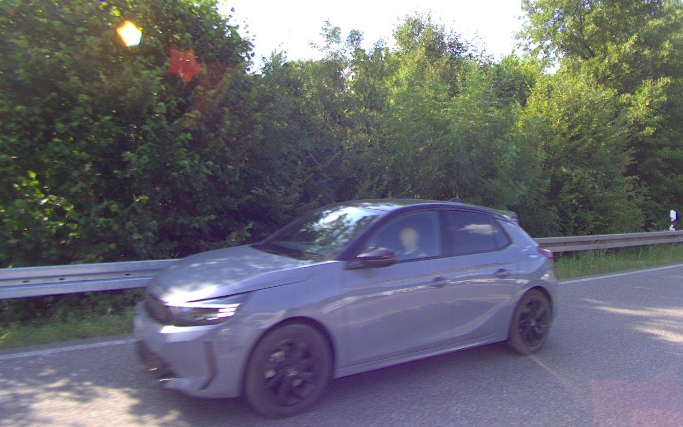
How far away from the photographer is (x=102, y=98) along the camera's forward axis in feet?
19.7

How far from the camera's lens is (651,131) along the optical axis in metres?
18.5

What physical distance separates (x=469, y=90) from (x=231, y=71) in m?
5.29

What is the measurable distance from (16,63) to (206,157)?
297 centimetres

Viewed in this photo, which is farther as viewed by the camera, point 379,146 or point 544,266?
point 379,146

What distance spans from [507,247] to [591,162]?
35.0 feet

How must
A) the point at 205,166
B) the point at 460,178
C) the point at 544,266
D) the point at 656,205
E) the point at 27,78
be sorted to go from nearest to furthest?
the point at 544,266 → the point at 27,78 → the point at 205,166 → the point at 460,178 → the point at 656,205

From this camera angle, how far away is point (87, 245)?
614 centimetres

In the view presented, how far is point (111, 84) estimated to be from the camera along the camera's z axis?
5671mm

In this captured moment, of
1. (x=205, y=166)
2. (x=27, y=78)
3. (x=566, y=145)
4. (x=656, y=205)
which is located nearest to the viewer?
(x=27, y=78)

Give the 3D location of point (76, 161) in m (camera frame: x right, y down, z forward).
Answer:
(-3.31, -0.63, 5.79)

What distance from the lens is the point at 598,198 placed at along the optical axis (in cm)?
1244

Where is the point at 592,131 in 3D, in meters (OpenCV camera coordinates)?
(6.98, -2.19, 12.67)

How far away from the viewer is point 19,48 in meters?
5.11

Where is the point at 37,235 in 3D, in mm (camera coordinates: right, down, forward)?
(-3780, 260, 5809)

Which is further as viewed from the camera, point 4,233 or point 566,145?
point 566,145

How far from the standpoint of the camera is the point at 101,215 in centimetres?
597

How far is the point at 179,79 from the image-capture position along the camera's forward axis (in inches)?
253

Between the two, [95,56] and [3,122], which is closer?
[3,122]

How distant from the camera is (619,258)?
34.5ft

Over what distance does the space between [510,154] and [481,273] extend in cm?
752

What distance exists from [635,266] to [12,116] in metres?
11.4

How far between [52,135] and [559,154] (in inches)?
451
